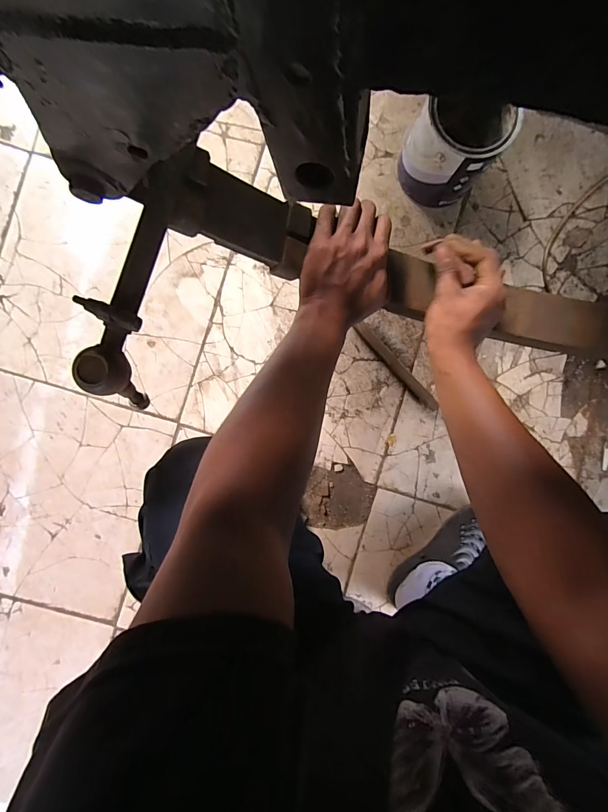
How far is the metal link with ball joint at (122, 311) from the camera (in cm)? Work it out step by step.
Edge pixels: (150, 207), (130, 402)
Actual span ≈ 17.5 cm
Span in pixels = √((150 − 130)² + (402 − 207)²) = 196 px
Focal length ≈ 360 px
Depth = focal length × actual span / span in pixels = 360 × 17.5 / 196 = 32.1 cm
